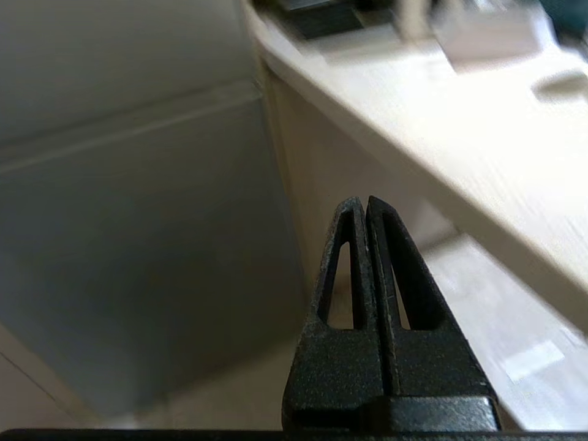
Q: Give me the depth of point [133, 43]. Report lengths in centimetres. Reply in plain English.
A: Approximately 65.3 centimeters.
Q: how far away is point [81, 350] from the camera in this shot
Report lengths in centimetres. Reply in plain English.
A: Approximately 96.1 centimeters.
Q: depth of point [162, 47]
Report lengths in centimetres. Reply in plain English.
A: The depth is 66.9 centimeters.
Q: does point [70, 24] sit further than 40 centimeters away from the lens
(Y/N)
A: Y.
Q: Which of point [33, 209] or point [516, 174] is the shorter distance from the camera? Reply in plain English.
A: Point [516, 174] is nearer.
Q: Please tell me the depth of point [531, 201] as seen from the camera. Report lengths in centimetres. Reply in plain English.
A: 30.6 centimeters.
